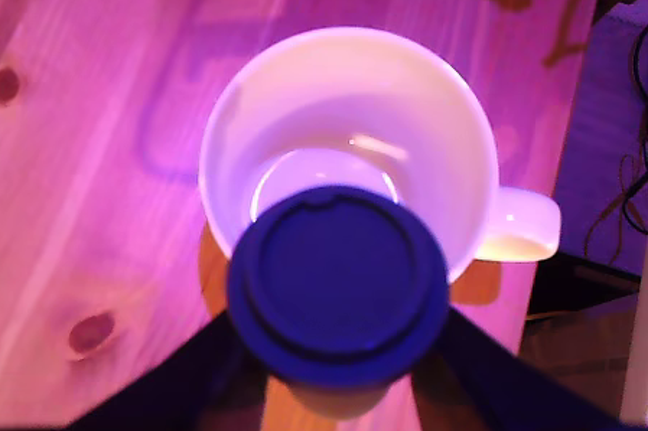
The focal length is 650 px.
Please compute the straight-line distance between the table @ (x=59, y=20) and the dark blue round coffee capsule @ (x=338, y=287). about 22.2 cm
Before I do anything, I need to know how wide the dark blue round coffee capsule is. about 2.9 cm
